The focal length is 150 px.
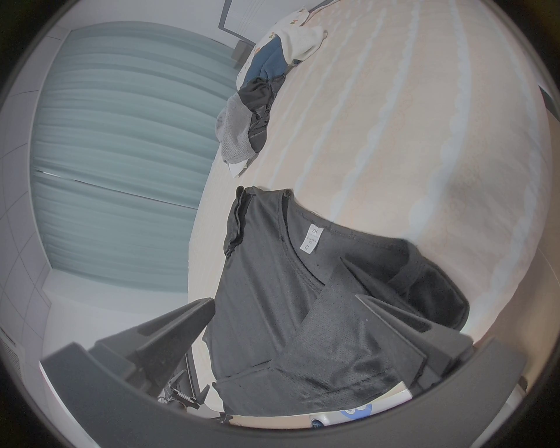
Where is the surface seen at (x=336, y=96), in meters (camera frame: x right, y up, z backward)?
(0.086, 0.195, -0.179)

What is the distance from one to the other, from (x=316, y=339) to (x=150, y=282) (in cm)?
286.8

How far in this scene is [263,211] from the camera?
274 millimetres

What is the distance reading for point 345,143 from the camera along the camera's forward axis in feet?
0.525

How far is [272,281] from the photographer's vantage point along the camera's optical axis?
0.713 ft

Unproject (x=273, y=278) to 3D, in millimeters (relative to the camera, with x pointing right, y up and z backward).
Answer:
(-10, -81, -218)

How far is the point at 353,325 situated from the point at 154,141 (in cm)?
170.4

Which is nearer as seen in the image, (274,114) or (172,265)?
(274,114)

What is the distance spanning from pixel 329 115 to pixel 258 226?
22.1 cm

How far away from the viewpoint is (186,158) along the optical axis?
4.073 ft

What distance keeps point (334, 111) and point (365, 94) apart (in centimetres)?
5.0

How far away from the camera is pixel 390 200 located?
11.2 centimetres

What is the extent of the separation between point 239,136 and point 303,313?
1.254 feet

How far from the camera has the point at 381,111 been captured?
0.401ft

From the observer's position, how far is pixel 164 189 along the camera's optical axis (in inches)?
51.09

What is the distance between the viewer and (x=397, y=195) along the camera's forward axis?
0.349ft

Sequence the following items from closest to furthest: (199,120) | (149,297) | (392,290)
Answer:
(392,290) < (199,120) < (149,297)

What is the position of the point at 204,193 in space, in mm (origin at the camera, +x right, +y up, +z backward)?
(-653, 269, -1217)

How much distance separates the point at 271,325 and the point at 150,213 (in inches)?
73.12

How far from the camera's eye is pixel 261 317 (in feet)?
0.713

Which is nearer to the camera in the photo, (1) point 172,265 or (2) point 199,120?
(2) point 199,120

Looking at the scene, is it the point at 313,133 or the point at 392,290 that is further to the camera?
the point at 313,133

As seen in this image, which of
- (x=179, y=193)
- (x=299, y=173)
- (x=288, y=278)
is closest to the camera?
(x=288, y=278)
